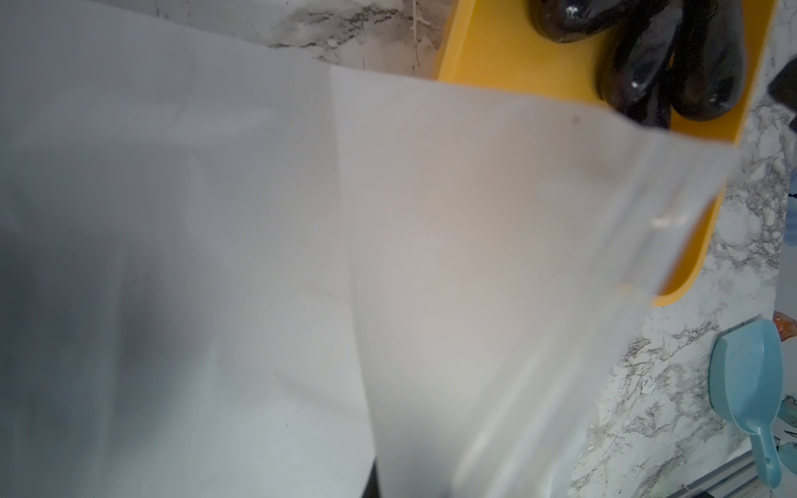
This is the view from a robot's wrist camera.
Q: How far is it, along the gripper's heading, from the fingertips to the dark eggplant at <710, 69>? Use a full sentence.
A: The dark eggplant at <710, 69> lies ahead of the gripper tips, along the gripper axis, by 0.168 metres.
Q: Relative to the gripper's current aim, how far over and up or down is the dark eggplant at <710, 69>? Use a full sentence.
A: To face the dark eggplant at <710, 69> head-on, the hand should translate 0.217 metres right and 0.108 metres up.
